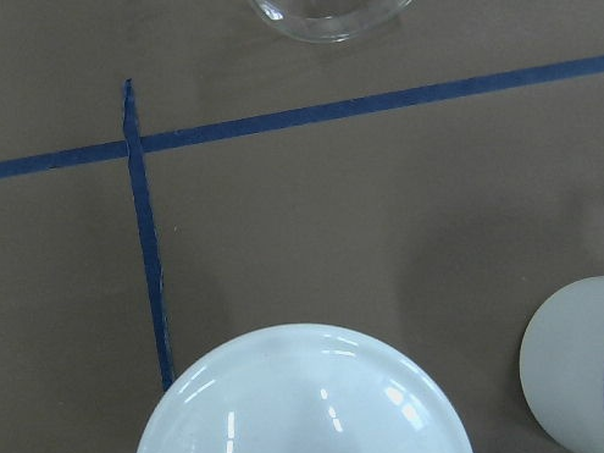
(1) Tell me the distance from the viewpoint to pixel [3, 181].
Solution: 31.9 centimetres
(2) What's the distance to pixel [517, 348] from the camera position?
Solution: 32.1 centimetres
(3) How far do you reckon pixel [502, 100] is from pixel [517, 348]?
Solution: 14.2 centimetres
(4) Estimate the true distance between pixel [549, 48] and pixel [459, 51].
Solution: 5.3 centimetres
